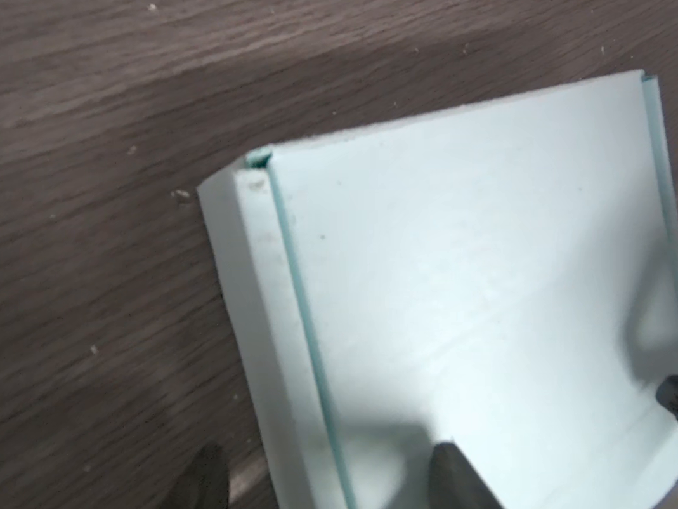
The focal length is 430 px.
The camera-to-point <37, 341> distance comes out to 3.7 in.
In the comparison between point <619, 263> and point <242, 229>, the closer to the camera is point <242, 229>.
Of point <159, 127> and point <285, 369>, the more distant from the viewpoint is point <159, 127>.
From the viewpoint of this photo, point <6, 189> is 3.5 in away.
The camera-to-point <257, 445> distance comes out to 4.8 in.
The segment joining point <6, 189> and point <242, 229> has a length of 2.3 in.
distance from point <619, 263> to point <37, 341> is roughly 6.4 in
